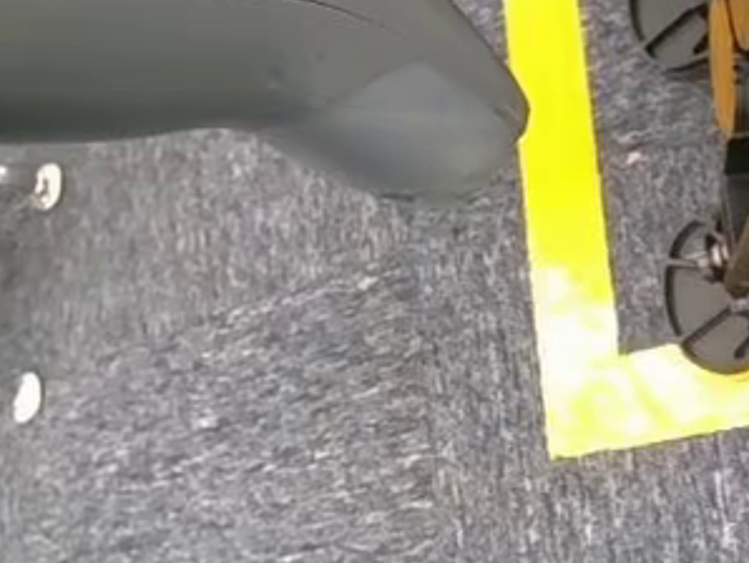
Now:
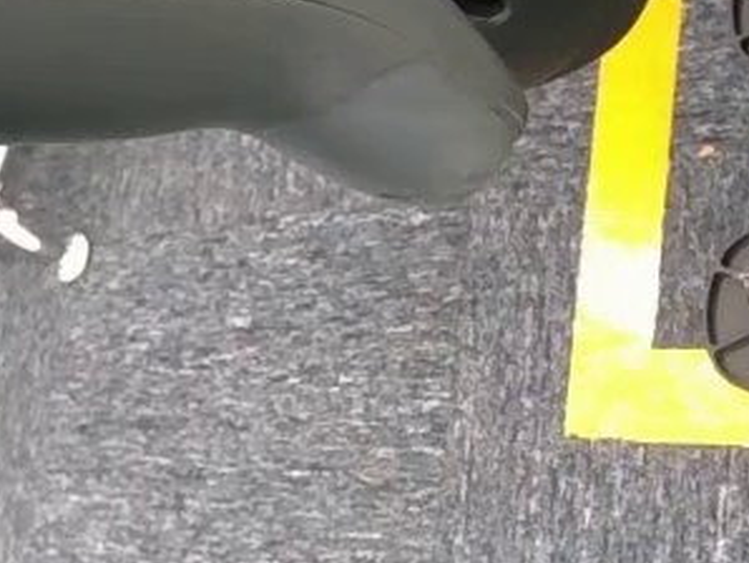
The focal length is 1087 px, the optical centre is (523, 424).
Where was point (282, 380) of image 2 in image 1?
[258, 470]
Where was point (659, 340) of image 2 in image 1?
[625, 346]
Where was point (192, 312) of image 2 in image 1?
[155, 424]
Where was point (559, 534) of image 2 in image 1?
[564, 556]
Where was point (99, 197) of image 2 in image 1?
[42, 333]
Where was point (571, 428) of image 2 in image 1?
[556, 450]
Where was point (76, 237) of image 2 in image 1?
[26, 376]
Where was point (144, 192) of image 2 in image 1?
[88, 318]
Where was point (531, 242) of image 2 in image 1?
[480, 281]
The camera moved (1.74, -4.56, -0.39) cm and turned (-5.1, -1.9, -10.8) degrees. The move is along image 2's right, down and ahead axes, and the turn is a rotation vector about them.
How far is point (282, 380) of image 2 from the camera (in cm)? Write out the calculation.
Match in image 1: (258, 470)
Lens distortion: small
With the camera's turn undone = (258, 470) rotated by (5.1, 1.9, 10.8) degrees = (300, 327)
Shift in y = 327 - 380 = -53 px
Pixels from centre = 327 - 424 = -97 px
Depth = (focal length · move down - pixels from centre · move ahead) / shift = (1087 · (-4.56) - (-97) · (-0.39)) / (-53) = (-4956.72 - 37.83) / (-53) = -4994.55 / (-53) = 94.2 cm
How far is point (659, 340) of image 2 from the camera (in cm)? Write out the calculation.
Match in image 1: (625, 346)
Lens distortion: small
With the camera's turn undone = (625, 346) rotated by (5.1, 1.9, 10.8) degrees = (685, 272)
Shift in y = 272 - 340 = -68 px
Pixels from centre = 272 - 424 = -152 px
Depth = (focal length · move down - pixels from centre · move ahead) / shift = (1087 · (-4.56) - (-152) · (-0.39)) / (-68) = (-4956.72 - 59.28) / (-68) = -5016 / (-68) = 73.8 cm
